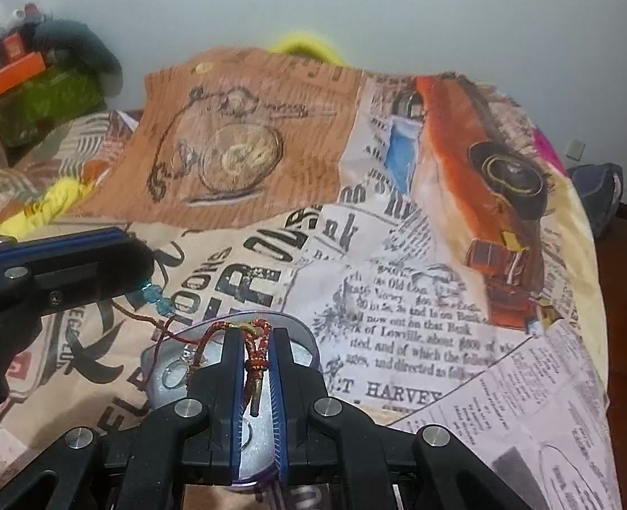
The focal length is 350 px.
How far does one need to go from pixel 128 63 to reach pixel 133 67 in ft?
0.099

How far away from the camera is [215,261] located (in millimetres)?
264

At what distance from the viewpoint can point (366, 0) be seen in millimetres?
996

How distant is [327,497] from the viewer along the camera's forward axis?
0.152 meters

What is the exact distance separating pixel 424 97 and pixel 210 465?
67.7 cm

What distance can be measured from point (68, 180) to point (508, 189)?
77.0cm

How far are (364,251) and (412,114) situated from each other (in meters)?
0.381

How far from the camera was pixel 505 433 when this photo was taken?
0.170 metres

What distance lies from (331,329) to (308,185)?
23.4cm

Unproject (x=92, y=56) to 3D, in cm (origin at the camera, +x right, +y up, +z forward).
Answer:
(-94.2, 90.5, 114.6)

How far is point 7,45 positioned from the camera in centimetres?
78.9

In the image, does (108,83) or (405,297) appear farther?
(108,83)

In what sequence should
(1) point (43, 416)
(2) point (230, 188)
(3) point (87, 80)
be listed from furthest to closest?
(3) point (87, 80) > (2) point (230, 188) > (1) point (43, 416)

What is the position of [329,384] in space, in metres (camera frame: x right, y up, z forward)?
(0.011, -0.078, 0.203)

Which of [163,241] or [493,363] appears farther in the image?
[163,241]

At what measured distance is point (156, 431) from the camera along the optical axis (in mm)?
63

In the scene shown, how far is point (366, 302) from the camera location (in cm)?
24.3

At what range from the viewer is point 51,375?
19.1 cm

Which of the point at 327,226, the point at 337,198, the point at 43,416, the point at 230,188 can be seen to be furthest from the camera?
the point at 230,188

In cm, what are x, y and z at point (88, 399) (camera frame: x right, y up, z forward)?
(-13.7, -9.3, 17.2)

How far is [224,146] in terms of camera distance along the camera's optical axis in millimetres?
499

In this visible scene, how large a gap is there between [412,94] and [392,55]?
0.683 meters

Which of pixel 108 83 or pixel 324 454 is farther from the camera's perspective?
pixel 108 83
